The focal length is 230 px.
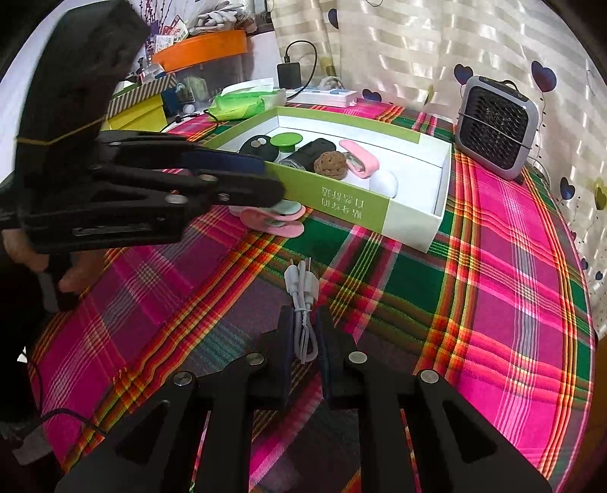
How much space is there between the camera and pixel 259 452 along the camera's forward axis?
0.08 metres

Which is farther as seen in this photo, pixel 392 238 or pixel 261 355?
pixel 392 238

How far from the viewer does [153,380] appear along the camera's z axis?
10.5 cm

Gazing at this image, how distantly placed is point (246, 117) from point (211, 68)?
0.28 meters

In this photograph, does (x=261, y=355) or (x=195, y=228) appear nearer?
(x=261, y=355)

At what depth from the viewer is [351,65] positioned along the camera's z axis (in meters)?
0.38

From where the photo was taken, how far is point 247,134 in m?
0.27

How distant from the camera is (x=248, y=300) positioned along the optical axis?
0.460 ft

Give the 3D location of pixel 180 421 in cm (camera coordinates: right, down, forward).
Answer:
(-3.3, 4.6, 4.5)

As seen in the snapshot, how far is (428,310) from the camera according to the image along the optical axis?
0.13m

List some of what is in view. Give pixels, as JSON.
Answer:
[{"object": "coiled white cable", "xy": [301, 292]}, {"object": "desk", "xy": [512, 288]}]

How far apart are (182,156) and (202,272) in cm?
8.2

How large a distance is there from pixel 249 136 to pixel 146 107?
0.35m

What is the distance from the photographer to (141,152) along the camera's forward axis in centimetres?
11.3

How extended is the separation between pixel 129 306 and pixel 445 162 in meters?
0.33

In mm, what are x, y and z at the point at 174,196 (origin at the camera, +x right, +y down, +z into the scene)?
(-51, -23, 81)

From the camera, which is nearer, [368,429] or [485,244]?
[368,429]

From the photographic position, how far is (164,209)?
2.94 inches
